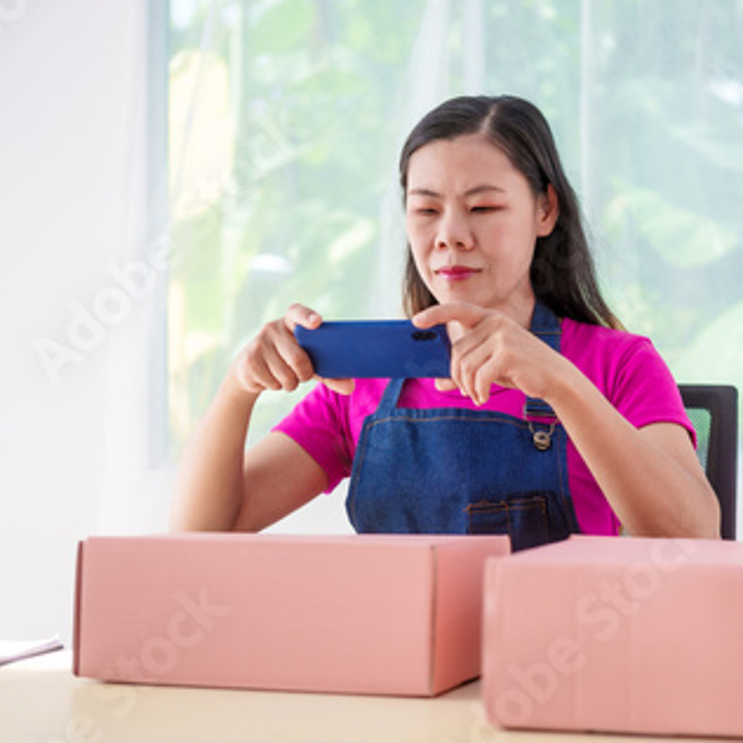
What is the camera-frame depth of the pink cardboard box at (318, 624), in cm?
73.7
